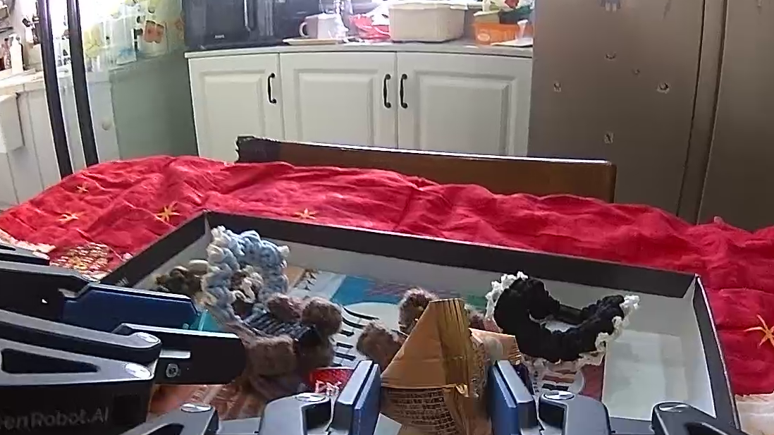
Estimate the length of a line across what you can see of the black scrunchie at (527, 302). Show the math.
Actual size ≈ 5.6 cm
Opposite edges: (493, 310), (611, 333)
Size in the image = √((611 - 493)² + (333 - 310)²) = 120 px
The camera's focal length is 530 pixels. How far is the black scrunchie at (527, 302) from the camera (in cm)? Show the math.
Depth = focal length · actual size / size in the image = 530 · 5.6 / 120 = 24.7 cm
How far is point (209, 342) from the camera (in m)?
0.163
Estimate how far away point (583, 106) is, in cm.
116.5
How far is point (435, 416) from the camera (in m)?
0.133
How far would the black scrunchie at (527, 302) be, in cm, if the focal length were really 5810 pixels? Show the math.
Depth = focal length · actual size / size in the image = 5810 · 5.6 / 120 = 271.1 cm
